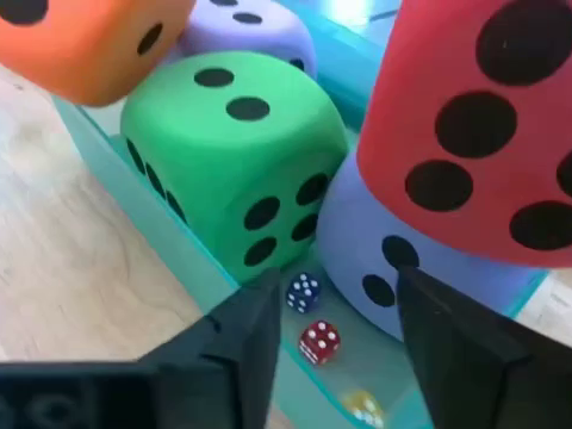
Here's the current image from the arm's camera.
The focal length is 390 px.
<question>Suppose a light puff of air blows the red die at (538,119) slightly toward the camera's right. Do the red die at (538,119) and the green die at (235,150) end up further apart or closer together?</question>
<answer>Further apart.</answer>
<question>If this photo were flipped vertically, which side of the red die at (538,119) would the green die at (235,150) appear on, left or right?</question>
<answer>Left.</answer>
